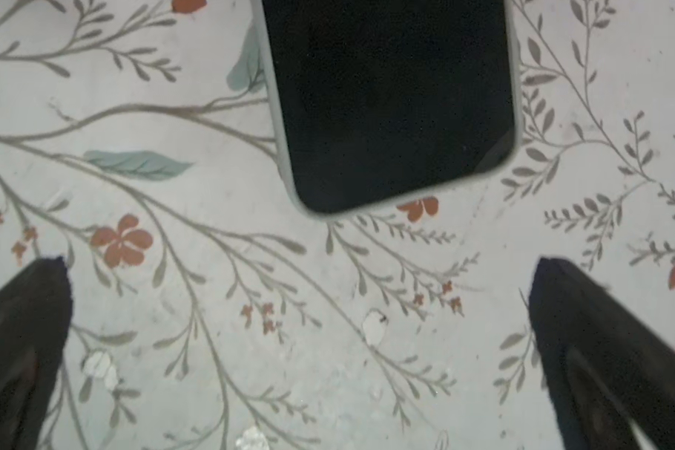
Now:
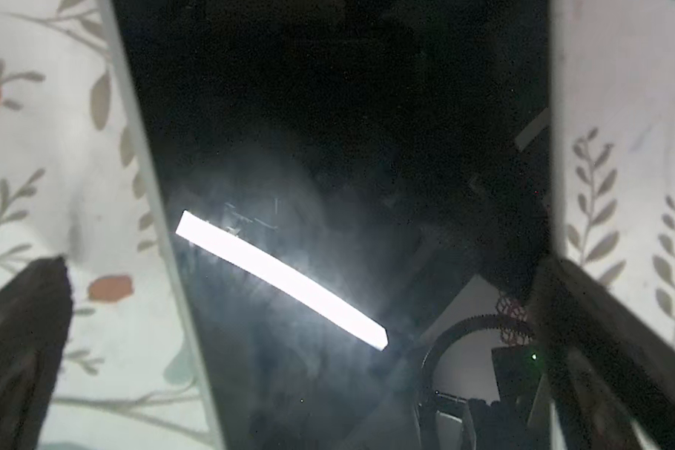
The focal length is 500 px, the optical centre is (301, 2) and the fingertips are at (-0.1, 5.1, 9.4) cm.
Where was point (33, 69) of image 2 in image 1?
out of view
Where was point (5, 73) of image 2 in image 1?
out of view
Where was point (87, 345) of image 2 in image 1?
[168, 54]
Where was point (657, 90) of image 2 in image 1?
out of view
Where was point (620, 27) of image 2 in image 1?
out of view
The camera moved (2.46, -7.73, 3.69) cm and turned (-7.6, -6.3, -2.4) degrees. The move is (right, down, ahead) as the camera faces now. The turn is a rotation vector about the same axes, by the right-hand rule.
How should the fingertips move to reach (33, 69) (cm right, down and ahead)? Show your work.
In image 1: out of view, so can't triangulate
Depth ≈ 9.3 cm
Right of the camera = (x - centre x) * depth / focal length = (33 - 301) * 9.3 / 500 = -5.0 cm
Down from the camera = (y - centre y) * depth / focal length = (69 - 2) * 9.3 / 500 = 1.2 cm
From the fingertips = (right, down, depth) - fingertips = (-5.0, 1.2, 9.3) - (-0.1, 5.1, 9.4) = (-4.9, -3.9, -0.1) cm
If I closed now, would that point be between the fingertips? no
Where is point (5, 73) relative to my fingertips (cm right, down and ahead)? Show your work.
In image 1: out of view, so can't triangulate
Depth ≈ 9.3 cm
Right of the camera = (x - centre x) * depth / focal length = (5 - 301) * 9.3 / 500 = -5.5 cm
Down from the camera = (y - centre y) * depth / focal length = (73 - 2) * 9.3 / 500 = 1.3 cm
From the fingertips = (right, down, depth) - fingertips = (-5.5, 1.3, 9.3) - (-0.1, 5.1, 9.4) = (-5.4, -3.8, -0.1) cm
If I closed now, would that point be between the fingertips? no
